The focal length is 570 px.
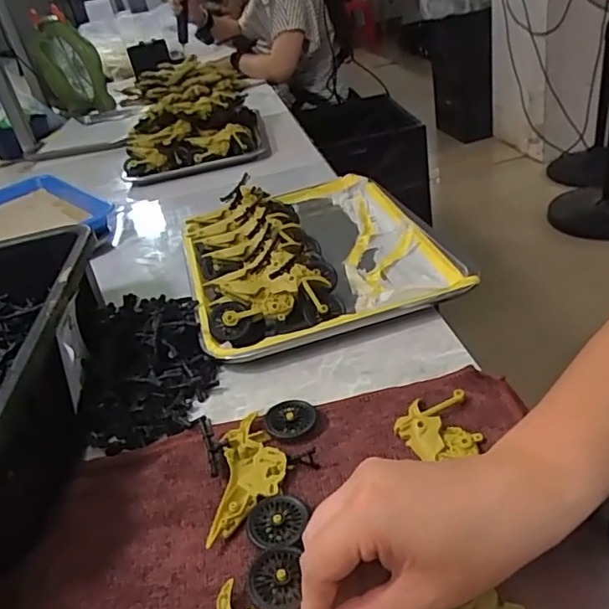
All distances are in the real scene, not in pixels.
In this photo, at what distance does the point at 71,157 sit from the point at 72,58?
19.63 inches

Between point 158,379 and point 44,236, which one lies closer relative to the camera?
point 158,379

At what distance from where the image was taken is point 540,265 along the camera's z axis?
87.31 inches

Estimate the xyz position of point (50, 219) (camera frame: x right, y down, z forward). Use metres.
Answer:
(-0.403, -0.134, 0.917)

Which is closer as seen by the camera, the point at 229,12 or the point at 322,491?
the point at 322,491

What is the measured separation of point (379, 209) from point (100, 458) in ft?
1.459

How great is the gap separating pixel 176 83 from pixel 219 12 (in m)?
0.633

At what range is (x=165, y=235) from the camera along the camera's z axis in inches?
31.95

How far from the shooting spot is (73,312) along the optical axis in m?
0.486

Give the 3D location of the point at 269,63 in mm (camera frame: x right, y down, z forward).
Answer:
(-105, -725, 1741)

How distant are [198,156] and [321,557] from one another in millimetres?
871

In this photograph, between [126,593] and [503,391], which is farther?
[503,391]

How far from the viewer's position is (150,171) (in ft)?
3.320

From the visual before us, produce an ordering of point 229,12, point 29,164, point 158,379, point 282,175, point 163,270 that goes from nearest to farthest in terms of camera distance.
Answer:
1. point 158,379
2. point 163,270
3. point 282,175
4. point 29,164
5. point 229,12

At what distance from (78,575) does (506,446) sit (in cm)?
25.4

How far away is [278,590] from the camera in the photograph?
0.299m

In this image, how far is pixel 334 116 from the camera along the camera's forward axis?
1.864 meters

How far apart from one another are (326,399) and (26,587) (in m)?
0.229

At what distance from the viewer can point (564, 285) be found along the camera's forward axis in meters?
2.047

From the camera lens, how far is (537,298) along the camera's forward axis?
2.047 m

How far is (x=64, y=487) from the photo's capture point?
15.37 inches

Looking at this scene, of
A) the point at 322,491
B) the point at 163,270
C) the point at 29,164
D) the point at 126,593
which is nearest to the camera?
the point at 126,593

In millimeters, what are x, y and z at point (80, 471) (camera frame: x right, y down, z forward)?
(-161, 120, 411)
